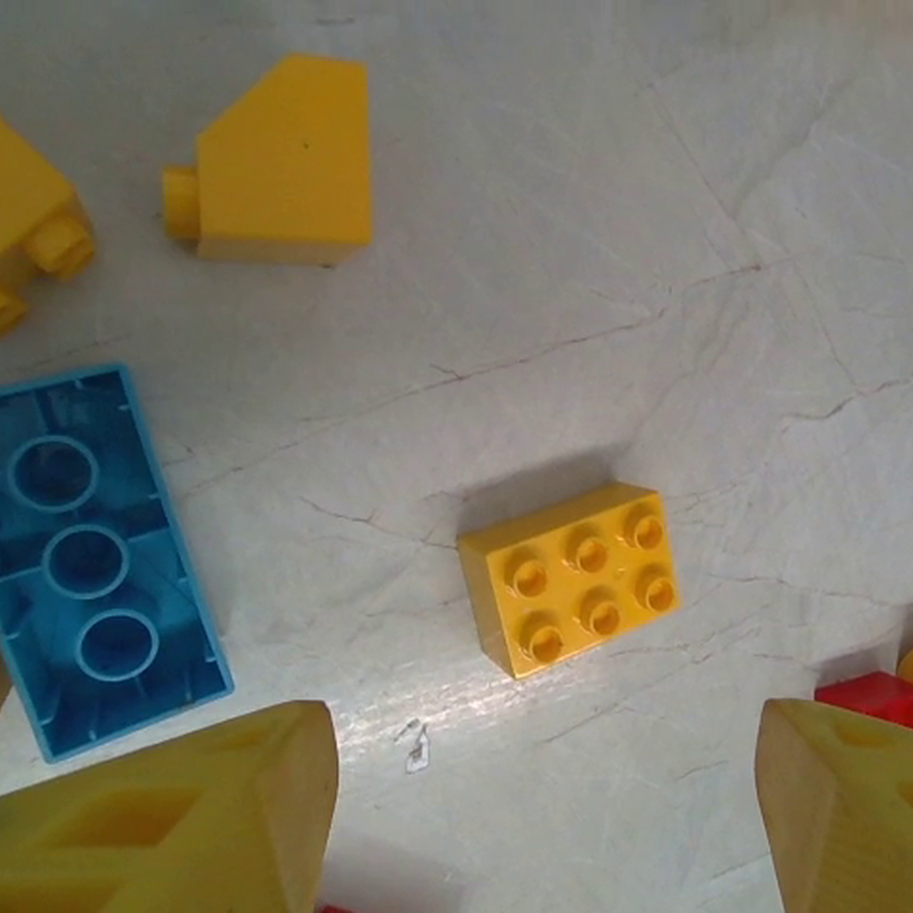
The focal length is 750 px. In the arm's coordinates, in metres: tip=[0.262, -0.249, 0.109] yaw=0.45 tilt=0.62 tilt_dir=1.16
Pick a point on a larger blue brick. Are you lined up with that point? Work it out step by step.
Larger blue brick: at (58, 499)
Going straight down, the gripper lands at: (356, 589)
Gap right in the image ≈ -0.056 m
Gap up in the image ≈ 0.026 m
Image right, in the arm's axes = (cos(yaw), sin(yaw)) = (cos(0.45), sin(0.45)) = (0.900, 0.435)
Image up, in the arm's axes = (-sin(yaw), cos(yaw)) = (-0.435, 0.900)
Move = gap right × image right + gap up × image up = -0.056 × (0.900, 0.435) + 0.026 × (-0.435, 0.900) = (-0.062, -0.001) m
New position = tip + move = (0.262, -0.249) + (-0.062, -0.001) = (0.200, -0.250) m
Length of the move = √((-0.062)² + (-0.001)²) = 0.062 m
Lined up (within 0.02 m)? 0.062 ≥ 0.02, so no
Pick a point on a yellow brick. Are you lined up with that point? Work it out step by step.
Yellow brick: at (573, 575)
Going straight down, the gripper lands at: (356, 589)
Gap right in the image ≈ 0.046 m
Gap up in the image ≈ 0.002 m
Image right, in the arm's axes = (cos(yaw), sin(yaw)) = (cos(0.45), sin(0.45)) = (0.900, 0.435)
Image up, in the arm's axes = (-sin(yaw), cos(yaw)) = (-0.435, 0.900)
Move = gap right × image right + gap up × image up = 0.046 × (0.900, 0.435) + 0.002 × (-0.435, 0.900) = (0.041, 0.022) m
New position = tip + move = (0.262, -0.249) + (0.041, 0.022) = (0.303, -0.227) m
Length of the move = √(0.041² + 0.022²) = 0.047 m
Lined up (within 0.02 m)? 0.047 ≥ 0.02, so no
